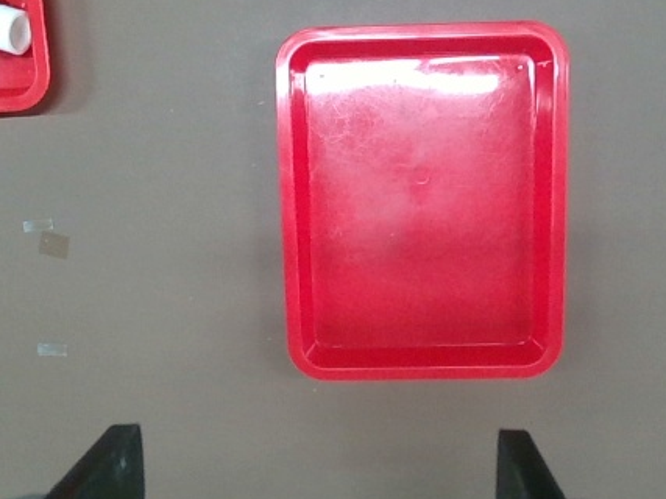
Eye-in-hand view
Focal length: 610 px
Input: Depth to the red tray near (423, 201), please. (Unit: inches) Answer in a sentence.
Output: From where the picture was taken, the red tray near (423, 201) is about 22.9 inches away.
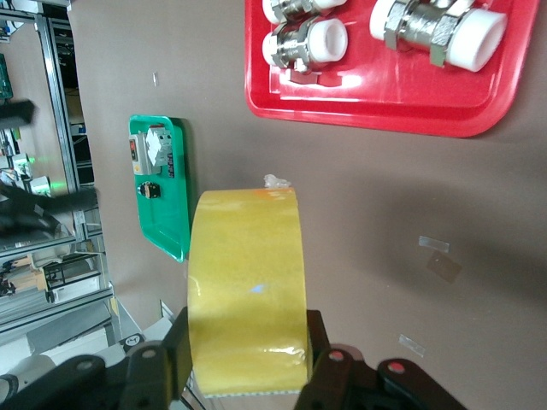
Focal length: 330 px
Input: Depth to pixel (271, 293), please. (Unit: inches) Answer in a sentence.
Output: From where the picture was taken, pixel (271, 293) is about 5.0 inches away.
